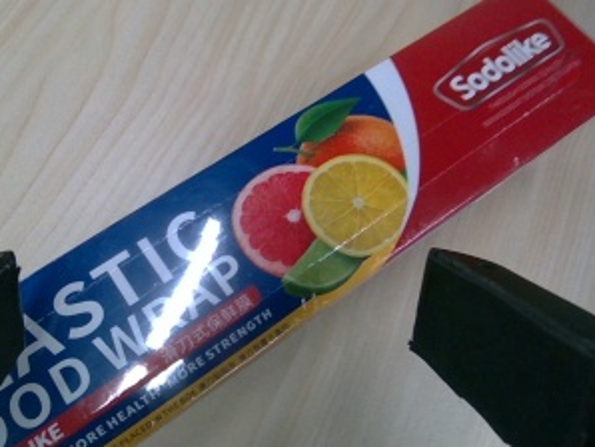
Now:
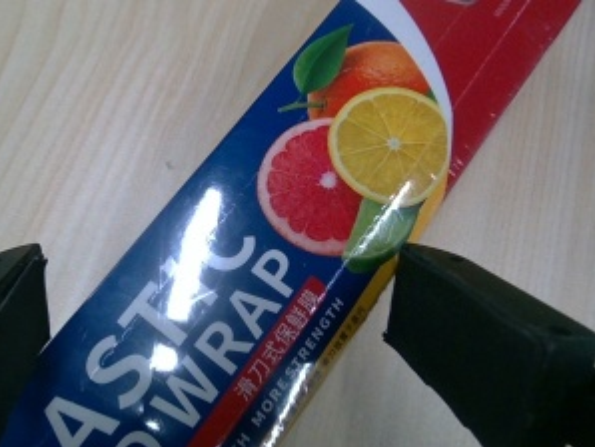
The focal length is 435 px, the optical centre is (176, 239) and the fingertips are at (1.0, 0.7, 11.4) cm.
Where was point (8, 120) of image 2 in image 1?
[80, 157]
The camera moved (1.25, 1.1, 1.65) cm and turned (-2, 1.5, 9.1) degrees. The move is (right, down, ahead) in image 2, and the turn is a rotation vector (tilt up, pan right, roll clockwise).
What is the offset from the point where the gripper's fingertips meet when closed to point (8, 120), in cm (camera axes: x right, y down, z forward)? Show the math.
In image 1: (80, 157)
Lens distortion: small
Without the rotation = (80, 157) rotated by (2, -1.5, -9.1) degrees = (54, 158)
Disparity in x = 54 − 8 = 46 px
Pixels from centre = 54 − 176 = -122 px
Depth = (focal length × move right − pixels from centre × move ahead) / disparity = (435 × 1.25 − (-122) × 1.65) / 46 = (543.75 − (-201.3)) / 46 = 745.05 / 46 = 16.2 cm
Right of the camera = (x − centre x) × depth / focal length = (8 − 176) × 16.2 / 435 = -6.3 cm
Down from the camera = (y − centre y) × depth / focal length = (120 − 239) × 16.2 / 435 = -4.4 cm
From the fingertips = (right, down, depth) − fingertips = (-6.3, -4.4, 16.2) − (1.0, 0.7, 11.4) = (-7.3, -5.1, 4.8) cm
Between the fingers? no
